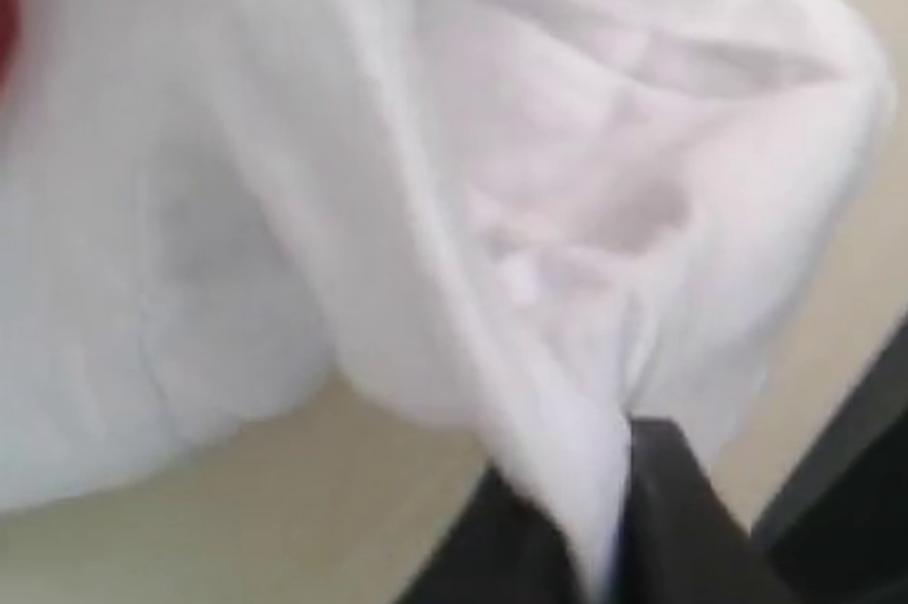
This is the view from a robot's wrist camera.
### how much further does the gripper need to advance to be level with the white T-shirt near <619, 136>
around 0.123 m

